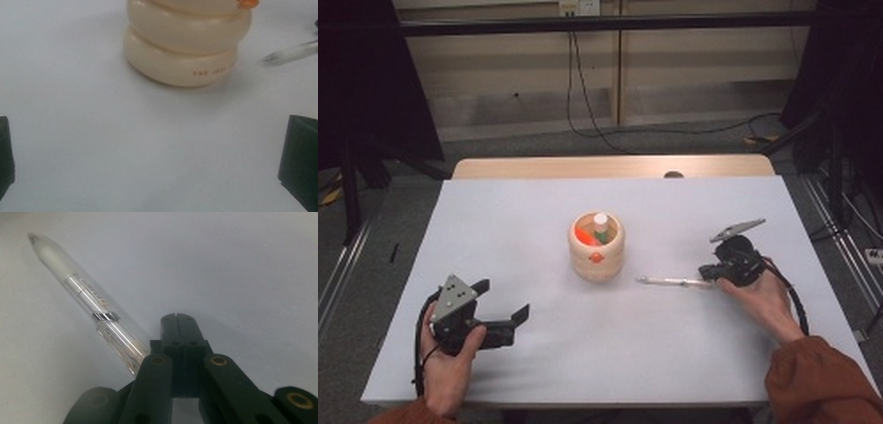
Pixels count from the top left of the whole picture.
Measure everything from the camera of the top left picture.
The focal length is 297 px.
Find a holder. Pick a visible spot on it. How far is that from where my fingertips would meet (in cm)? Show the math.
Where the fingertips would meet: pixel (142, 129), depth ~ 11.4 cm
Holder: pixel (192, 12), depth ~ 20.6 cm
Ahead = object depth - fingertip depth = 20.6 - 11.4 = 9.2 cm
Right of the fingertips ~ 4.3 cm
Down from the fingertips ~ -7.5 cm
Total distance = sqrt(ahead**2 + right**2 + down**2) = sqrt(9.2**2 + 4.3**2 + (-7.5)**2) = 12.6 cm
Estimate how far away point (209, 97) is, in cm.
24.7
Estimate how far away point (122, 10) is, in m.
0.35
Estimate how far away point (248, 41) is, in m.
0.32
